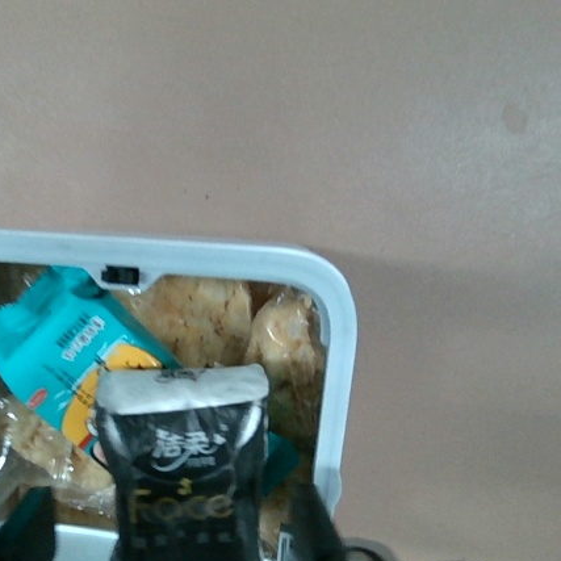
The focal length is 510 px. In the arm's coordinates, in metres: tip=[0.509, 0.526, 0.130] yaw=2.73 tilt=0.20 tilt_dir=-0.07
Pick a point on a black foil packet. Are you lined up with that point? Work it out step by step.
Black foil packet: at (184, 480)
Spot straight below the gripper: (173, 502)
Gap right in the picture ≈ 0.007 m
Gap up in the picture ≈ 0.014 m
Picture right, in the arm's axes = (cos(yaw), sin(yaw)) = (cos(2.73), sin(2.73)) = (-0.916, 0.400)
Picture up, in the arm's axes = (-sin(yaw), cos(yaw)) = (-0.400, -0.916)
Move = gap right * picture right + gap up * picture up = 0.007 * (-0.916, 0.400) + 0.014 * (-0.400, -0.916) = (-0.012, -0.010) m
Goal = tip + move = (0.509, 0.526) + (-0.012, -0.010) = (0.497, 0.516) m
Distance to move = sqrt((-0.012)^2 + (-0.010)^2) = 0.016 m
Lined up (within 0.02 m)? 0.016 < 0.02, so yes
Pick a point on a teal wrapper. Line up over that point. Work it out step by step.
Teal wrapper: at (66, 347)
Spot straight below the gripper: (173, 502)
Gap right in the picture ≈ -0.038 m
Gap up in the picture ≈ 0.048 m
Picture right, in the arm's axes = (cos(yaw), sin(yaw)) = (cos(2.73), sin(2.73)) = (-0.916, 0.400)
Picture up, in the arm's axes = (-sin(yaw), cos(yaw)) = (-0.400, -0.916)
Move = gap right * picture right + gap up * picture up = -0.038 * (-0.916, 0.400) + 0.048 * (-0.400, -0.916) = (0.016, -0.059) m
Goal = tip + move = (0.509, 0.526) + (0.016, -0.059) = (0.525, 0.467) m
Distance to move = sqrt(0.016^2 + (-0.059)^2) = 0.061 m
Lined up before moving (within 0.02 m)? 0.061 >= 0.02, so no
